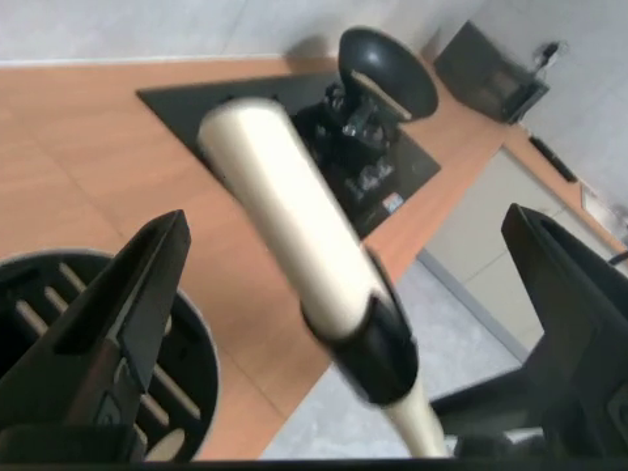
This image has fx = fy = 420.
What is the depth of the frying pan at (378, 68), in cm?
103.7
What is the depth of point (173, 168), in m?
0.63
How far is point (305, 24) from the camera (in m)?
0.98
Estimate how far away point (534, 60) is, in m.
1.94
